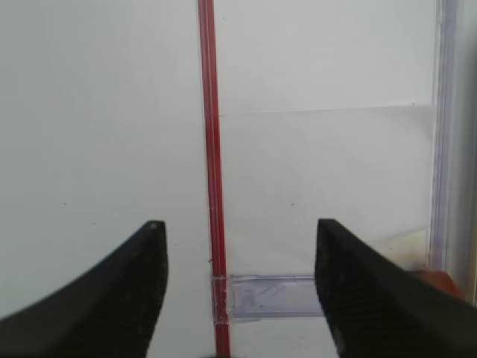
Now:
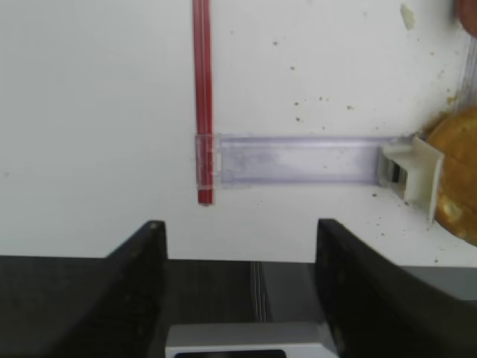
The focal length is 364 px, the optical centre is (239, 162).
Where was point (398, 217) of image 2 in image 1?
out of view
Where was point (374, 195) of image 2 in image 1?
out of view
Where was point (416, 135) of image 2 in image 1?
out of view
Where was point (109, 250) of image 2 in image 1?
out of view
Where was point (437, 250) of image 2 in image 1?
out of view
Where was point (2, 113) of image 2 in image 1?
out of view
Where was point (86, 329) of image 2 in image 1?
on the gripper
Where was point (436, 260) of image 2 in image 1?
out of view
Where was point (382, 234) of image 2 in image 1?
out of view
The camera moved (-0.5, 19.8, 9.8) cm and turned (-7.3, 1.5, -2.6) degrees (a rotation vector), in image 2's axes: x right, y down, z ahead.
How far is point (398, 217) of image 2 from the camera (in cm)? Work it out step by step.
In image 1: out of view, so can't triangulate
Depth by eye ≈ 26.1 cm
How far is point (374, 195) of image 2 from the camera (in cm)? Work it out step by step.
In image 1: out of view, so can't triangulate
Depth by eye ≈ 25.6 cm
